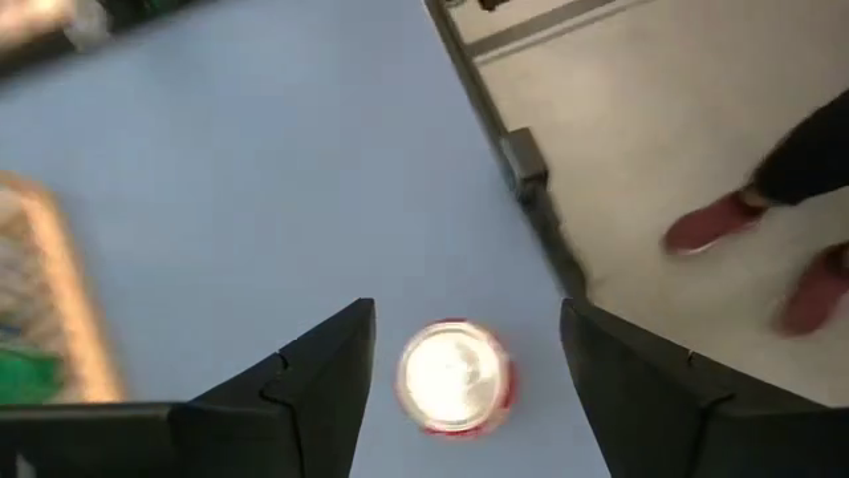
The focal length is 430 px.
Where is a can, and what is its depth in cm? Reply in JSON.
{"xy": [455, 384], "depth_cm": 22.1}
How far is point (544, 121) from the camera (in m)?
1.33
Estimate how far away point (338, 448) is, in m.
0.08
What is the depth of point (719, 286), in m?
1.07
